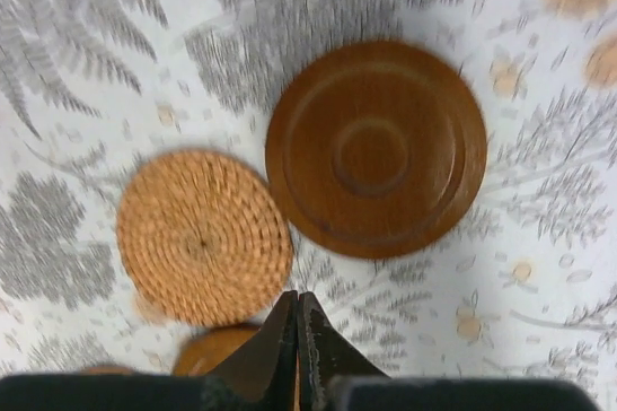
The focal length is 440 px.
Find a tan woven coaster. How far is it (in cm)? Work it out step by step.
Pixel: (203, 237)
Edges: (158, 155), (244, 320)
Apparent size = sqrt((244 - 158)^2 + (320 - 155)^2) = 186 px
Physical size ≈ 10.8 cm
Depth = focal length * physical size / apparent size = 440 * 10.8 / 186 = 25.5 cm
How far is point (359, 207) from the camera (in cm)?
23.0
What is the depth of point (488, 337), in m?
0.250
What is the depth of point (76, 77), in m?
0.243
